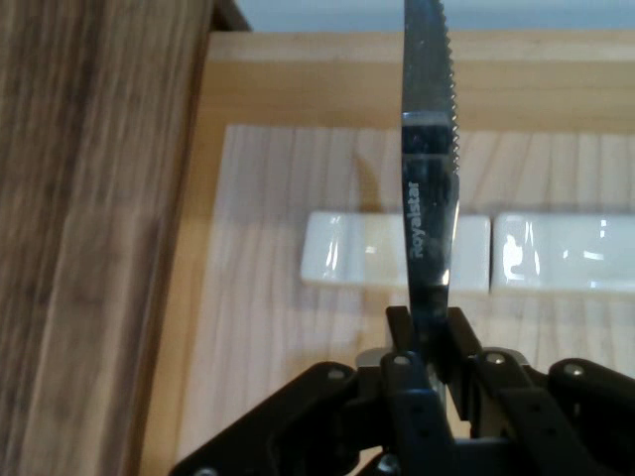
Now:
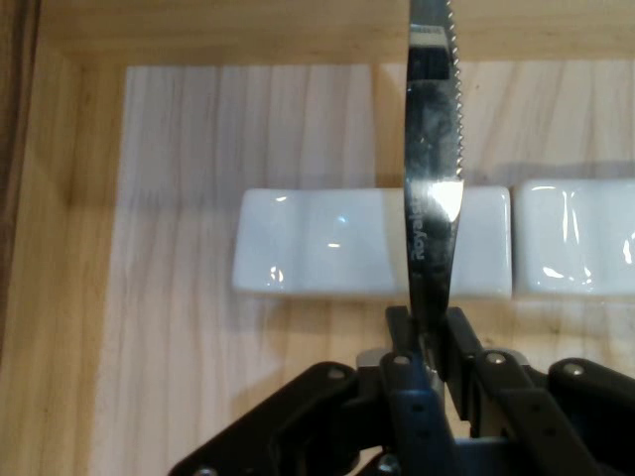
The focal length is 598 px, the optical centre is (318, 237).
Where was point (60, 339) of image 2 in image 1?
[173, 312]
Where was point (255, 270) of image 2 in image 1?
[314, 267]
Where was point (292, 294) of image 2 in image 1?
[339, 284]
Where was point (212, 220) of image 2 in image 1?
[284, 233]
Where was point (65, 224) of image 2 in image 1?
[181, 232]
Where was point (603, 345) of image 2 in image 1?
[552, 329]
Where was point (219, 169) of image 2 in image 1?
[291, 198]
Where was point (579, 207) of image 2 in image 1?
[537, 231]
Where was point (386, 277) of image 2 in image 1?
[403, 275]
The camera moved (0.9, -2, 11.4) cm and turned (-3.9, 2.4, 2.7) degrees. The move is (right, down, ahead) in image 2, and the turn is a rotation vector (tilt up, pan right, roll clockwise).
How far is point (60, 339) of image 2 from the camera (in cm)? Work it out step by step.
Same point in image 1: (173, 312)
Lens distortion: small
With the camera's turn undone = (173, 312) rotated by (3.9, -2.4, -2.7) degrees = (150, 279)
Parallax in x = 150 - 60 = 90 px
Pixels from centre = 150 - 318 = -168 px
Depth = (focal length * move right - pixels from centre * move ahead) / parallax = (598 * 0.9 - (-168) * 11.4) / 90 = (538.2 - (-1915.2)) / 90 = 2453.4 / 90 = 27.3 cm
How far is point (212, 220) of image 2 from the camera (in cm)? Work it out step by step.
Same point in image 1: (284, 233)
Lens distortion: small
With the camera's turn undone = (284, 233) rotated by (3.9, -2.4, -2.7) degrees = (258, 194)
Parallax in x = 258 - 212 = 46 px
Pixels from centre = 258 - 318 = -60 px
Depth = (focal length * move right - pixels from centre * move ahead) / parallax = (598 * 0.9 - (-60) * 11.4) / 46 = (538.2 - (-684)) / 46 = 1222.2 / 46 = 26.6 cm
